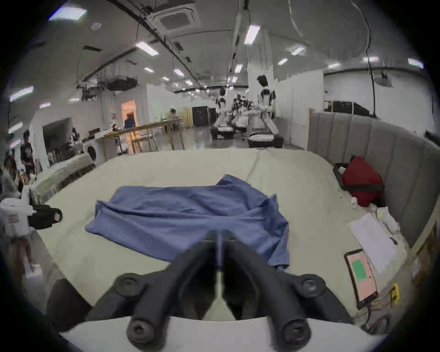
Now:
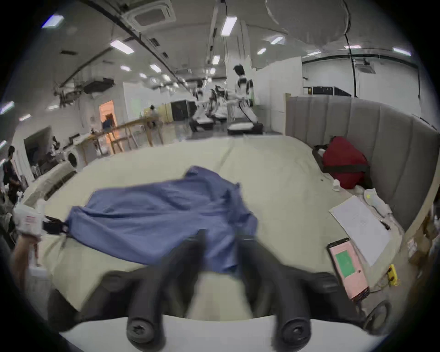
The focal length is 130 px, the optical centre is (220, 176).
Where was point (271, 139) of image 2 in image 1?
[295, 154]
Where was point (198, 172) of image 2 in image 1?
[232, 181]
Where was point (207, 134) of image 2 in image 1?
[227, 143]
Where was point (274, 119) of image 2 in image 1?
[294, 133]
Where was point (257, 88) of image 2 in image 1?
[279, 100]
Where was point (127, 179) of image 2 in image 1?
[156, 180]
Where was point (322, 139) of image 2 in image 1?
[343, 157]
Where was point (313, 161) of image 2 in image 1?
[334, 179]
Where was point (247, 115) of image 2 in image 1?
[268, 127]
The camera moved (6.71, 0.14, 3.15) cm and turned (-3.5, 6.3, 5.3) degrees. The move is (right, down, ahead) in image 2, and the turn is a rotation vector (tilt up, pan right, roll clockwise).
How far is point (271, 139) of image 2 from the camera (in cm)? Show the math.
Same point in image 1: (295, 154)
Lens distortion: too large to triangulate
Depth ≈ 87.8 cm
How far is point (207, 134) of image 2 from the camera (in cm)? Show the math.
Same point in image 1: (227, 143)
Lens distortion: small
With the camera's turn undone = (227, 143) rotated by (3.5, -6.3, -5.3) degrees = (209, 135)
Shift in x = 209 - 207 = 2 px, too small to triangulate
Depth ≈ 330.1 cm
